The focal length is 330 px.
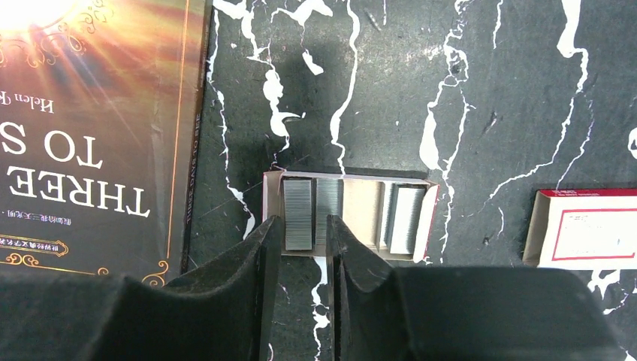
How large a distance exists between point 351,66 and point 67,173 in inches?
5.13

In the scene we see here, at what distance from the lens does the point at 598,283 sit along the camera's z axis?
175 mm

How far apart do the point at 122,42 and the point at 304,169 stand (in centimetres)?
8.9

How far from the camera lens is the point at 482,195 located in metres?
0.16

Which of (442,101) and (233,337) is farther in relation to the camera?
(442,101)

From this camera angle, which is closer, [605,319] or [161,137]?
[605,319]

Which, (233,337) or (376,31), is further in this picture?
(376,31)

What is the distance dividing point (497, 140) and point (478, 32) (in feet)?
0.16

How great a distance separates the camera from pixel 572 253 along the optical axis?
156 millimetres

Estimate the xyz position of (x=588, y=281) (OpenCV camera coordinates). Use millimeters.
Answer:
(146, 53, 174)

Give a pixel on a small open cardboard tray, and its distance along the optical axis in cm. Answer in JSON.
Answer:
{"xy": [360, 214], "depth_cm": 15.5}

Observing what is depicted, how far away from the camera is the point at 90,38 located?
0.12 m

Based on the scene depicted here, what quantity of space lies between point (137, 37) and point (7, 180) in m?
0.09

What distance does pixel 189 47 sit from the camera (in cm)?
12.6

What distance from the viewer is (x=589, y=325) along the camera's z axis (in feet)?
0.10

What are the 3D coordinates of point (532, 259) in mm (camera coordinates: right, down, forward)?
(109, 38, 164)

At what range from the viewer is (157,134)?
5.36 inches

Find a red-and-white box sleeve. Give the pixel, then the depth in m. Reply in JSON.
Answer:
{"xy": [586, 237], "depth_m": 0.154}

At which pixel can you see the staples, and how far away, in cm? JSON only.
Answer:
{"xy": [299, 203], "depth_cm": 14.8}

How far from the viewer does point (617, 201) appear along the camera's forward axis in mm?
149
